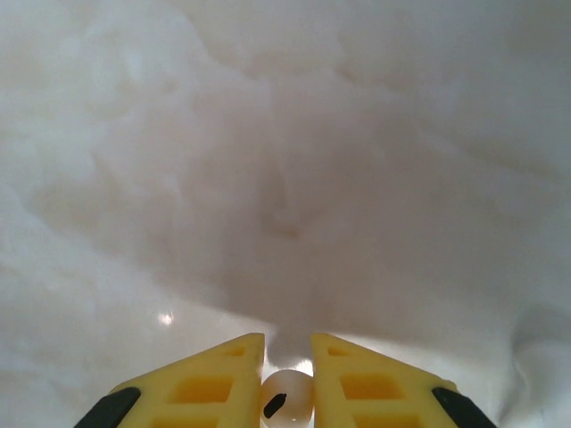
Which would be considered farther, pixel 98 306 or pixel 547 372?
pixel 98 306

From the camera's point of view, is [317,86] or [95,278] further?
[95,278]

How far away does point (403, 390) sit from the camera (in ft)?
0.210

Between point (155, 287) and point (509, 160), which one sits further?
point (155, 287)

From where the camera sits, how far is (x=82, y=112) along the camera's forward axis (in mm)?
101

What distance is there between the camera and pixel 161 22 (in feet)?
0.302

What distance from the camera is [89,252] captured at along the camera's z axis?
0.359 ft

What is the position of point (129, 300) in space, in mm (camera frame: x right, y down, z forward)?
(-49, 26, 111)

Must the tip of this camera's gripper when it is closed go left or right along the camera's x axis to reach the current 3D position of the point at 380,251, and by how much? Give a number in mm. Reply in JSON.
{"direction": "right", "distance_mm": 25}

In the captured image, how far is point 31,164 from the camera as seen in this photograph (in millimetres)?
107

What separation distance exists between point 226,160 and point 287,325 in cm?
5.1

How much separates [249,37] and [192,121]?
0.087 feet

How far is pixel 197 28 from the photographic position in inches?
3.57

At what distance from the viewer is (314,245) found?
0.098 meters

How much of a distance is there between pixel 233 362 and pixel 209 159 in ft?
0.175

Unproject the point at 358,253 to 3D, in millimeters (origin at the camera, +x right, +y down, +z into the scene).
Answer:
(20, 10, 96)

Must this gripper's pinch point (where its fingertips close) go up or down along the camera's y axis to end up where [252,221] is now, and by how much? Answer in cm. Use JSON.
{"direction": "up", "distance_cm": 3.4}

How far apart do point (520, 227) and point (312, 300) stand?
0.057 metres

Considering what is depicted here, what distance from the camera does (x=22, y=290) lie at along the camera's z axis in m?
0.117

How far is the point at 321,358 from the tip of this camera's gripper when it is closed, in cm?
2.1

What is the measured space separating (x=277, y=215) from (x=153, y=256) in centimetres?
4.1

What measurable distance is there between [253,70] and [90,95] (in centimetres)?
4.8

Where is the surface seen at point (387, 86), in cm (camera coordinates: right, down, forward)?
(2.5, -3.2, 8.6)

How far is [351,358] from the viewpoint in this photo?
2.94 inches

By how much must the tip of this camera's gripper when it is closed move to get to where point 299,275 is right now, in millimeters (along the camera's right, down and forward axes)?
(3, -19, 7)
